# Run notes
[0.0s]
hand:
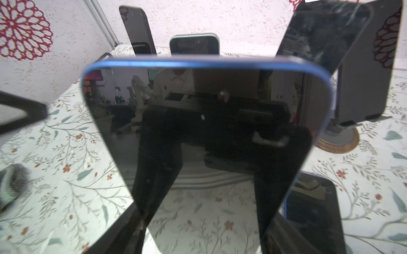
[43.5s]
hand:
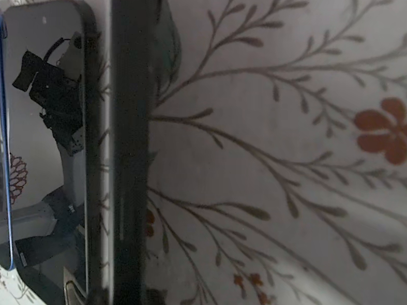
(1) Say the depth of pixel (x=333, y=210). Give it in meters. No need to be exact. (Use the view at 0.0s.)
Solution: The distance from the camera to pixel (x=333, y=210) comes out to 0.20 meters.
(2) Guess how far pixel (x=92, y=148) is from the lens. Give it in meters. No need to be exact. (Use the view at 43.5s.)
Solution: Looking through the camera, pixel (x=92, y=148) is about 0.14 meters away.
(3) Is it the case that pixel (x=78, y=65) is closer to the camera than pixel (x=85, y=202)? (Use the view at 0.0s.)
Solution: no
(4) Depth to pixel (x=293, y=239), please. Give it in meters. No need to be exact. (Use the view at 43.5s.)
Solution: From the lens, pixel (x=293, y=239) is about 0.11 meters away.
